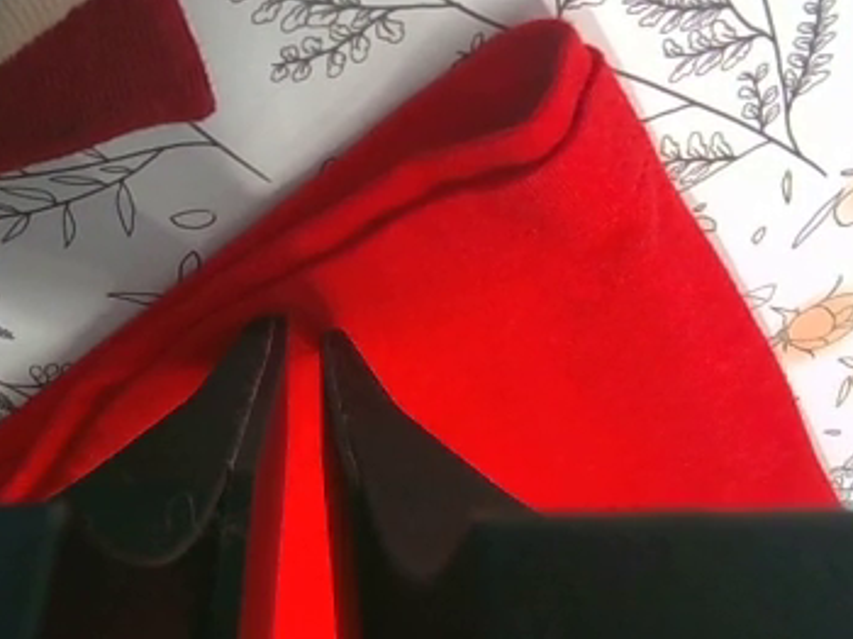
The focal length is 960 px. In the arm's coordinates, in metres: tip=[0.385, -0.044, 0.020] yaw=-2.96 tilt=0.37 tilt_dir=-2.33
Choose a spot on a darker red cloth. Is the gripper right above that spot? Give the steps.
Darker red cloth: pixel (115, 71)
Where the gripper would land: (292, 335)
Gap right in the picture ≈ -0.023 m
Gap up in the picture ≈ 0.061 m
Picture right, in the arm's axes = (cos(yaw), sin(yaw)) = (cos(-2.96), sin(-2.96)) = (-0.984, -0.181)
Picture up, in the arm's axes = (-sin(yaw), cos(yaw)) = (0.181, -0.984)
Move = gap right × picture right + gap up × picture up = -0.023 × (-0.984, -0.181) + 0.061 × (0.181, -0.984) = (0.034, -0.056) m
Goal = tip + move = (0.385, -0.044) + (0.034, -0.056) = (0.419, -0.100) m
Distance to move = √(0.034² + (-0.056)²) = 0.066 m
Lined up (within 0.02 m)? 0.066 ≥ 0.02, so no
